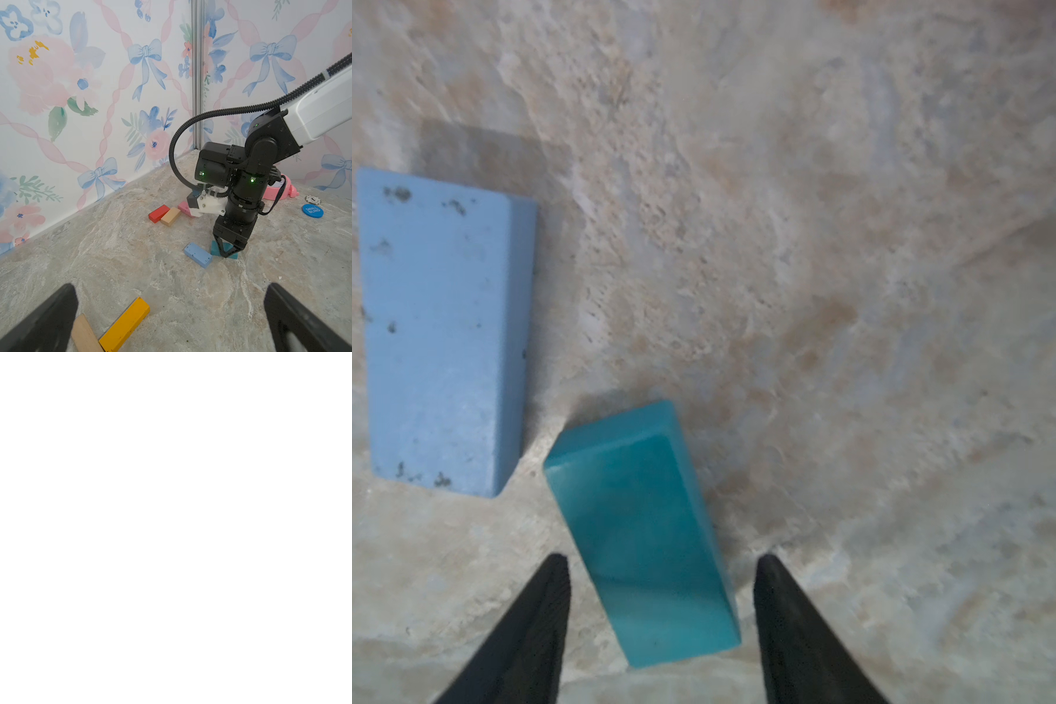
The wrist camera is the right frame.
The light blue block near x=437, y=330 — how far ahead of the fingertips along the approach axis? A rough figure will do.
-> 9 mm.
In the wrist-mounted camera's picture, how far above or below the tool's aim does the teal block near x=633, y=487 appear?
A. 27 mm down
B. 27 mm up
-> B
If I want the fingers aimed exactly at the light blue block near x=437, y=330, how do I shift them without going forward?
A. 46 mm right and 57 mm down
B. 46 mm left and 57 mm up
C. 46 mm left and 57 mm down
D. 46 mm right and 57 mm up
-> B
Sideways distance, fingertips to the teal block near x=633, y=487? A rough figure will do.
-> 7 mm left.
